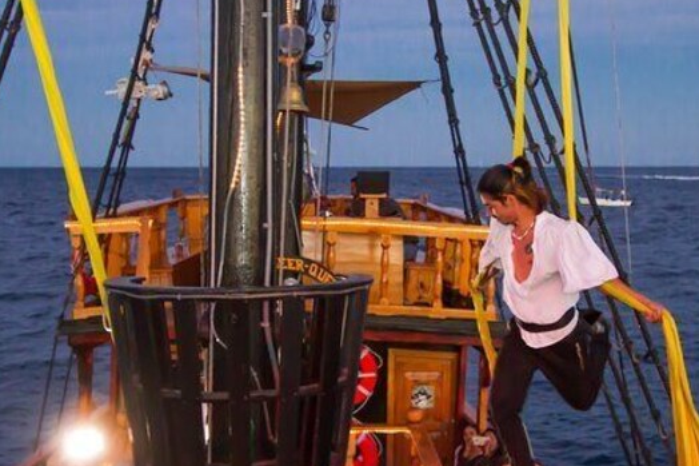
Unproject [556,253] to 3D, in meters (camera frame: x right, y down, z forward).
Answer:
(0.92, 0.09, 4.38)

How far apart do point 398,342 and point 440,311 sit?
2.66 ft

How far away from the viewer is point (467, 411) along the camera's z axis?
1157 cm

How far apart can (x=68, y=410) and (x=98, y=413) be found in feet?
41.4

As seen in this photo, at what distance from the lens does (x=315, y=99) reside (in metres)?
16.9

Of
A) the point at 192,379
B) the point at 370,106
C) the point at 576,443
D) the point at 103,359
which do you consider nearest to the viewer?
the point at 192,379

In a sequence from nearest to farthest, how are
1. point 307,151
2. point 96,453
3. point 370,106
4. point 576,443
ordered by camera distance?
point 96,453, point 307,151, point 370,106, point 576,443

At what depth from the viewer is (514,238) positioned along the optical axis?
4639 millimetres

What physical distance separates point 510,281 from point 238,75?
159 cm

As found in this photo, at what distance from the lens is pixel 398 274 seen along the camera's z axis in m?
10.5

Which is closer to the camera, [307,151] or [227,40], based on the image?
[227,40]

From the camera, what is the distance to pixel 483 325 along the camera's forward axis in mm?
5511

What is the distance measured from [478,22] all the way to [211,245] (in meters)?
6.62

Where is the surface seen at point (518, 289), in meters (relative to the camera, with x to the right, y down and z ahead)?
(0.80, 0.26, 4.64)

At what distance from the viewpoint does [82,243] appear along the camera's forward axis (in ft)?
31.5

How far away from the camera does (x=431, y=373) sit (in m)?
10.9

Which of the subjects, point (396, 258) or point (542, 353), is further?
point (396, 258)

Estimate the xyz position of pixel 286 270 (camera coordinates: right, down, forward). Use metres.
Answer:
(-0.27, 0.16, 4.28)

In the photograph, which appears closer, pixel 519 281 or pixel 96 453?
pixel 519 281

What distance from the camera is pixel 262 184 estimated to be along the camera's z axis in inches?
164

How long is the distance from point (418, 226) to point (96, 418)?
4.16 metres

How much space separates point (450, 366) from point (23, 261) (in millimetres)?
50658

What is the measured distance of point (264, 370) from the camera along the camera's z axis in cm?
388
